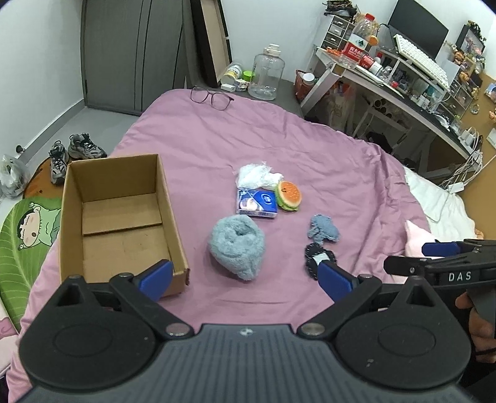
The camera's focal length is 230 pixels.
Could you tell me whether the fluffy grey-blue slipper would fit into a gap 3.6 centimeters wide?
No.
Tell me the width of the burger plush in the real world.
About 5.3 centimeters.
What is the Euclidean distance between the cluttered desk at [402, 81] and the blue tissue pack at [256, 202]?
About 107.3 centimeters.
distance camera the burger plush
About 43.7 centimeters.
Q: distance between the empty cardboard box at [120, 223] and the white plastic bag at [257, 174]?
About 27.4 centimeters.
